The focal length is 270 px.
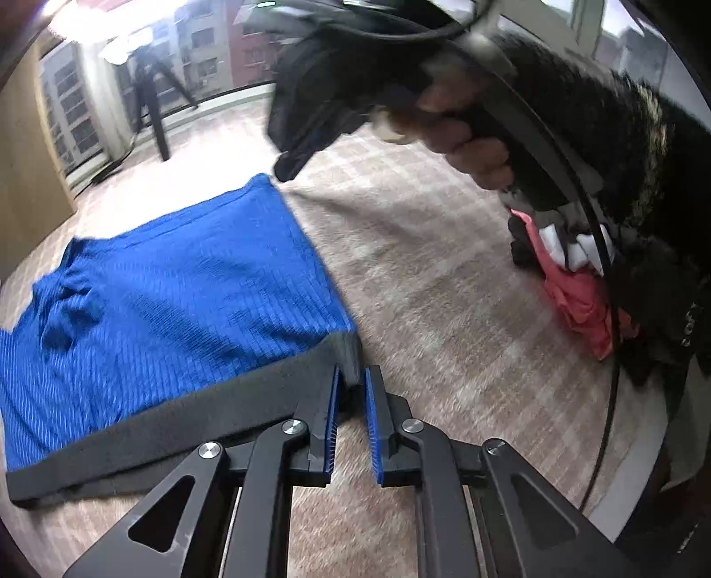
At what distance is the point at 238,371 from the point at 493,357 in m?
0.156

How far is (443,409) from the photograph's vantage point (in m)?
0.141

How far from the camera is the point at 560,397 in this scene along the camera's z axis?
141 mm

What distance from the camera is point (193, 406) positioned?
12.9 cm

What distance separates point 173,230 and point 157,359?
0.384ft

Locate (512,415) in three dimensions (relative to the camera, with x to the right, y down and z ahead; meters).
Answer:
(0.099, 0.071, 0.137)

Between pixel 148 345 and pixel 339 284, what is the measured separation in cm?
14.0

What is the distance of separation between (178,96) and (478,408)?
66.0 cm

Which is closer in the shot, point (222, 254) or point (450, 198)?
point (222, 254)

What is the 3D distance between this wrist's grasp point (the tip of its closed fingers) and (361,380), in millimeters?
10

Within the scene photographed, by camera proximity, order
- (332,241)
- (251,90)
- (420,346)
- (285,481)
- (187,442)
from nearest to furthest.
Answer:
(285,481)
(187,442)
(420,346)
(332,241)
(251,90)

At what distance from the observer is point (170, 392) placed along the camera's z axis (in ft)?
0.432

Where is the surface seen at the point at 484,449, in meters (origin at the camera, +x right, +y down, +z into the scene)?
(0.039, 0.044, 0.066)

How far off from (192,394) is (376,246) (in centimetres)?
16.1

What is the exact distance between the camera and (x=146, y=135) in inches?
13.07

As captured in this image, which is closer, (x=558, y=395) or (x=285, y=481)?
(x=285, y=481)

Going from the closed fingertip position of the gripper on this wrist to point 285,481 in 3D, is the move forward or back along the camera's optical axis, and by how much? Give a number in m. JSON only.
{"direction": "back", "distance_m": 0.072}

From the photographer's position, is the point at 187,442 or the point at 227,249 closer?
the point at 187,442

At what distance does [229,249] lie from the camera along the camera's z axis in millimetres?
187

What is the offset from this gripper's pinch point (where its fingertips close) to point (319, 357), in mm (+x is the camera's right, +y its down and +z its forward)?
(-17, -4, 16)

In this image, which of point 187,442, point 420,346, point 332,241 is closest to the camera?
point 187,442

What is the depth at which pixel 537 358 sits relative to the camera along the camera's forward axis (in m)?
0.157

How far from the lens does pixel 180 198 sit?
0.764 ft

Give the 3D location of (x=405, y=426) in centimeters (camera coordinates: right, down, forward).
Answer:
(1.7, 4.0, 8.0)

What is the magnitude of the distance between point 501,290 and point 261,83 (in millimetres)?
597

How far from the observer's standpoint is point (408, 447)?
0.243 ft

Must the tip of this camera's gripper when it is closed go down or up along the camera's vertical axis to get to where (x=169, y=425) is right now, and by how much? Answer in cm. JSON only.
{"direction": "down", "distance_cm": 3.8}
